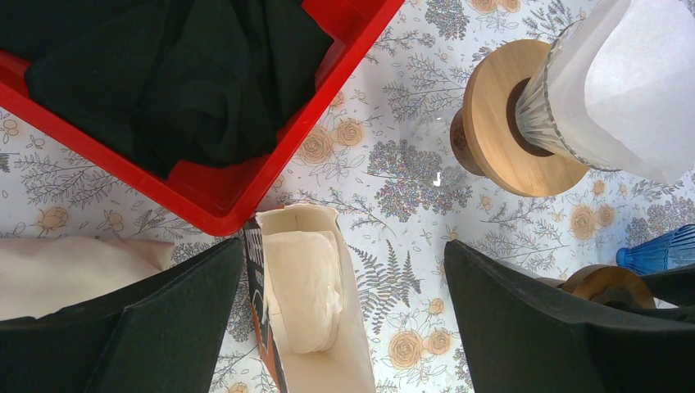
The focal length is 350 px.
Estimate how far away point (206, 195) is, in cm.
32.2
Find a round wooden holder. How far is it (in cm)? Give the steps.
Position in the image: (496, 155)
Opposite edges: (487, 55), (531, 195)
Apparent size = √((531 - 487)² + (195 - 55)²) = 147 px
Real size ≈ 10.7 cm
Depth = focal length · real size / apparent size = 350 · 10.7 / 147 = 25.5 cm
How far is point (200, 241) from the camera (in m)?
0.324
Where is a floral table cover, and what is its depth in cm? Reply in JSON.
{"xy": [556, 233], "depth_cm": 44.3}
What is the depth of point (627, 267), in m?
0.461
